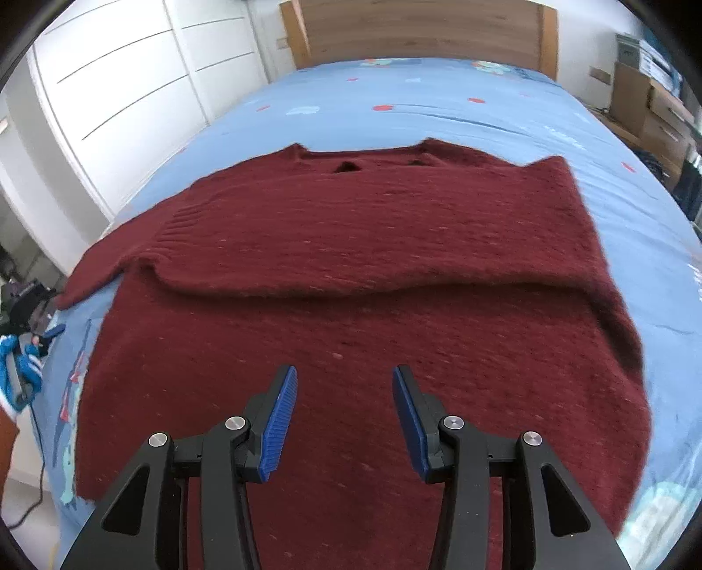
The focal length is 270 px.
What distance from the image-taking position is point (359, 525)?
102 millimetres

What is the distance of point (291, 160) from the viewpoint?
306 millimetres

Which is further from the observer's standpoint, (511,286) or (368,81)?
(368,81)

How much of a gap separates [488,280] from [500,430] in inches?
3.57

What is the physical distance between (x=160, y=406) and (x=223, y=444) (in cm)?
14.2

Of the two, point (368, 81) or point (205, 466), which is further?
point (368, 81)

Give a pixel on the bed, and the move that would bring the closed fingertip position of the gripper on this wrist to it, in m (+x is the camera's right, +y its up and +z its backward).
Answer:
[417,91], offset (0.167, 0.540, -0.370)

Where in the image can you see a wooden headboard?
[417,26]

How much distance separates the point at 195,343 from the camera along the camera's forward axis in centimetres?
18.0

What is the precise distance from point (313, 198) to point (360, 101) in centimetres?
43.5

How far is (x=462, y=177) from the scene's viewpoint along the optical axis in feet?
0.70

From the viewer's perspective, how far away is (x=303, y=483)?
11.8cm

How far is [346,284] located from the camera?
6.85 inches

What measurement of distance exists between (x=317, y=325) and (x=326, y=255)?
5.1 cm

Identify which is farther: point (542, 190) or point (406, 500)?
point (542, 190)

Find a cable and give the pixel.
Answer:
(43, 463)

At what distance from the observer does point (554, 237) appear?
0.16 metres

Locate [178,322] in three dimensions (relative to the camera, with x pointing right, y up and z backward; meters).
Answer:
(-0.139, -0.019, -0.193)

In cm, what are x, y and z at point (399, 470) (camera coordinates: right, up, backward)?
(2.6, -8.5, -11.5)

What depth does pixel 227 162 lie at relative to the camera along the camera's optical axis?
16.24 inches
